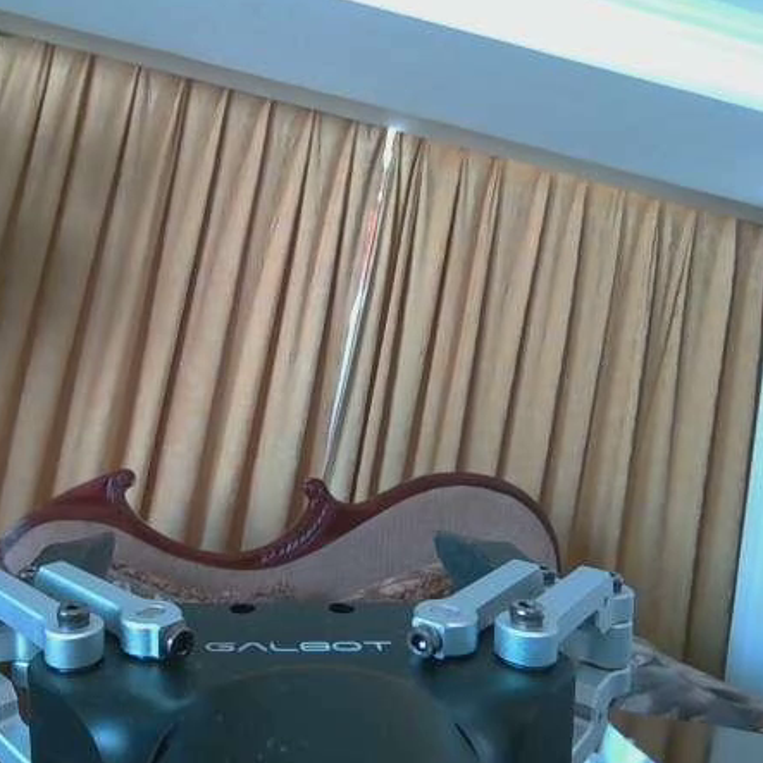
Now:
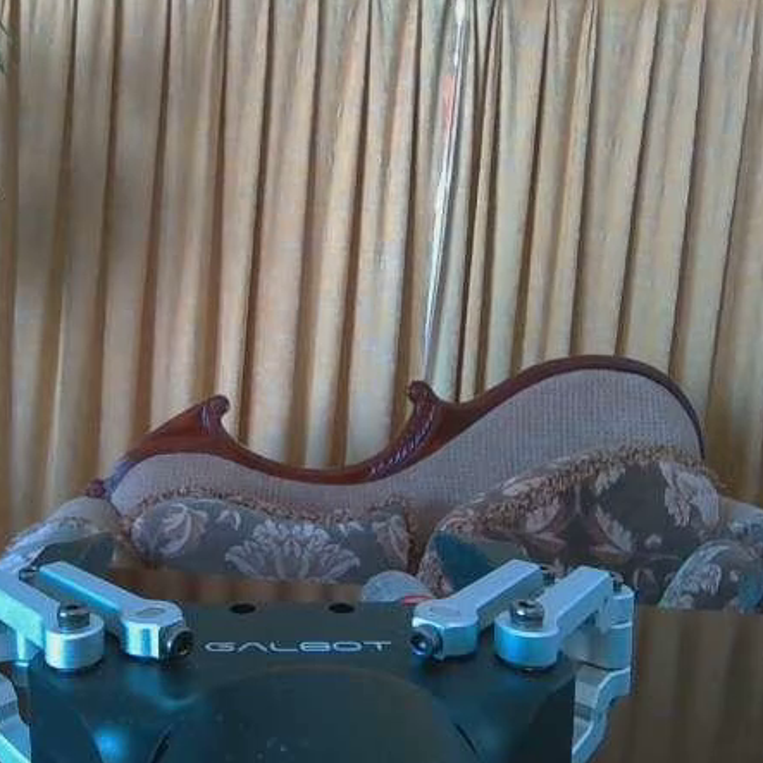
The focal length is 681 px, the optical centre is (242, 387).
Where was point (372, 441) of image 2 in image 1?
[268, 531]
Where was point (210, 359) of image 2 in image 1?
[123, 434]
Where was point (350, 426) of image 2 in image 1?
[249, 514]
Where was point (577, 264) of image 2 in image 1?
[469, 390]
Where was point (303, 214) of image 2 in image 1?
[229, 310]
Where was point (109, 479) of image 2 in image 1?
[4, 539]
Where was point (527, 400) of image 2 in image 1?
[412, 507]
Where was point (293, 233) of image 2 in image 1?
[217, 326]
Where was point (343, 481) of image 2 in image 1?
[235, 566]
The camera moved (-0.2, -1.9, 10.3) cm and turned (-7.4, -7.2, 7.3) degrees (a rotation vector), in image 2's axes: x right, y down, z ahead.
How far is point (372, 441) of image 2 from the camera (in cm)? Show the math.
Match in image 1: (268, 531)
Lens distortion: small
Without the rotation = (268, 531) rotated by (7.4, 7.2, -7.3) degrees = (366, 433)
Shift in y = 433 - 441 = -8 px, too small to triangulate
Depth by eye ~ 239.6 cm
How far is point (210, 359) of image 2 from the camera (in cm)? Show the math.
Match in image 1: (123, 434)
Lens distortion: small
Without the rotation = (123, 434) rotated by (7.4, 7.2, -7.3) degrees = (211, 355)
Shift in y = 355 - 359 = -4 px, too small to triangulate
Depth by eye ~ 243.3 cm
